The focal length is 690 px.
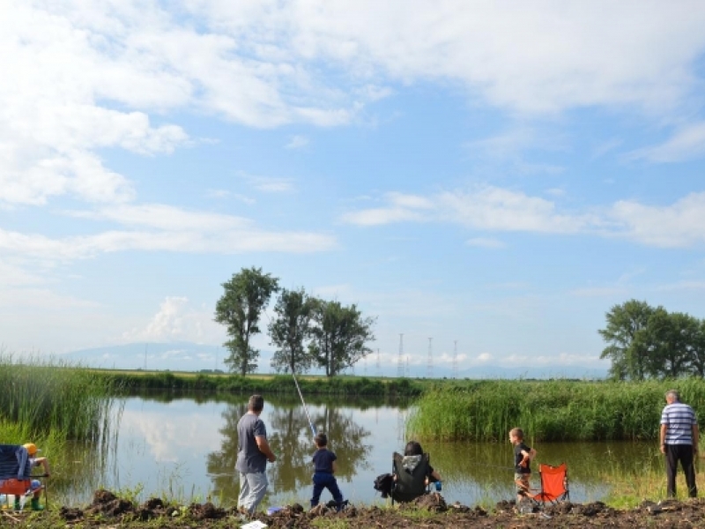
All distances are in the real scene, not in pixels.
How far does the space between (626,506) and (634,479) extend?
17.4 ft

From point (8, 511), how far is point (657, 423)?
839 inches

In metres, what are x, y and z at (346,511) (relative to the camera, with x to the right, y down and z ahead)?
(-0.06, 2.50, 7.00)

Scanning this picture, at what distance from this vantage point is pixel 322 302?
64750 mm

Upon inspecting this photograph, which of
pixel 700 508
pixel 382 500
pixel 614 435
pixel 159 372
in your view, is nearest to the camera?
pixel 700 508

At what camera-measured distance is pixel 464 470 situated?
1545 centimetres

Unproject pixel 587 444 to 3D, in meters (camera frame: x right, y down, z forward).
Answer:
(7.18, 5.51, 21.16)

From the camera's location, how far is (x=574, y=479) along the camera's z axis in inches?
566

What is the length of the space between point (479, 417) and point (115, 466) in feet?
35.9

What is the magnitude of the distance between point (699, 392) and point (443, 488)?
584 inches

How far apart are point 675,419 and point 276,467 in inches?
357

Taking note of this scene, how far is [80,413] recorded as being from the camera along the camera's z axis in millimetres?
16688

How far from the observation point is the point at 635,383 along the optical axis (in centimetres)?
2642

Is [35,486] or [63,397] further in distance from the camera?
[63,397]

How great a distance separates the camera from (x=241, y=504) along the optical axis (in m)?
7.83

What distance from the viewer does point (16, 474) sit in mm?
7949

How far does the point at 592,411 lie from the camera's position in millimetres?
22375

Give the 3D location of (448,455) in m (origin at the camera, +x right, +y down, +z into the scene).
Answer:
(2.48, 4.95, 17.97)

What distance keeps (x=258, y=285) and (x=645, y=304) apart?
34.2 meters

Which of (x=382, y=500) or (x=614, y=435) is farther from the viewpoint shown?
(x=614, y=435)

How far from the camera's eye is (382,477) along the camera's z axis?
27.7 feet

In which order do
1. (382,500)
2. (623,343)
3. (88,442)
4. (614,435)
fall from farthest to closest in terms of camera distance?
(623,343) > (614,435) > (88,442) > (382,500)

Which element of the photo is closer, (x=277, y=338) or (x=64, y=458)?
(x=64, y=458)
